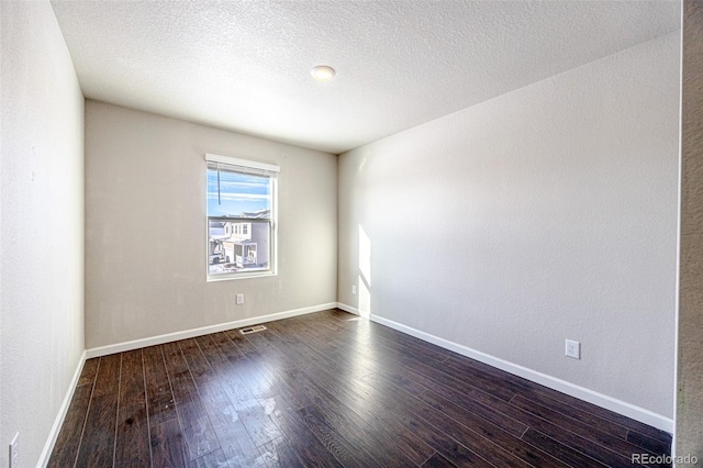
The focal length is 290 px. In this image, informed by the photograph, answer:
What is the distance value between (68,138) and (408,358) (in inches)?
130

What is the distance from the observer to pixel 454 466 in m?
1.54

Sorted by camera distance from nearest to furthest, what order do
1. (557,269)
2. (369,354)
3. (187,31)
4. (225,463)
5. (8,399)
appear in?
(8,399) → (225,463) → (187,31) → (557,269) → (369,354)

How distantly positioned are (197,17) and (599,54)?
2638 mm

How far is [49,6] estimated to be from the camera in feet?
5.34

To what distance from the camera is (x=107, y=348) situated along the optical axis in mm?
2875

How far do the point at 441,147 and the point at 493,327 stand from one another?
1883 millimetres

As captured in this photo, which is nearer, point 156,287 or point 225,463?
point 225,463

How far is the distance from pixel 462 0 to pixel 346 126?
6.43 ft

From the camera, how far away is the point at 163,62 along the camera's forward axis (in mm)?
2172

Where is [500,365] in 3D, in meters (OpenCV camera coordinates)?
(1.33, 1.18, 2.62)

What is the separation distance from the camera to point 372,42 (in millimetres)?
1950

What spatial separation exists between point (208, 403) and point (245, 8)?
100 inches

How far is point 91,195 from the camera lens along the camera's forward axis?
2.81 metres

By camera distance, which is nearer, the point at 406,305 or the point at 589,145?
the point at 589,145

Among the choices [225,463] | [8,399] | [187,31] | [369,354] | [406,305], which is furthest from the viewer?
[406,305]

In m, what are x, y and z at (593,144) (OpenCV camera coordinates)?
(1.74, -0.64, 2.11)

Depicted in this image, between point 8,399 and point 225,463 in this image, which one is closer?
point 8,399

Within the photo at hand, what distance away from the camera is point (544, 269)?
237 cm

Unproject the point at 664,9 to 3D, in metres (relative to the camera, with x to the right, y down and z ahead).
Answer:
(1.74, -1.25, 1.63)

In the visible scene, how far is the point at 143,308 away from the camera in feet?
10.1

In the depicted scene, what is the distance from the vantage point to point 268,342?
127 inches

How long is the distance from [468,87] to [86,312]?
160 inches
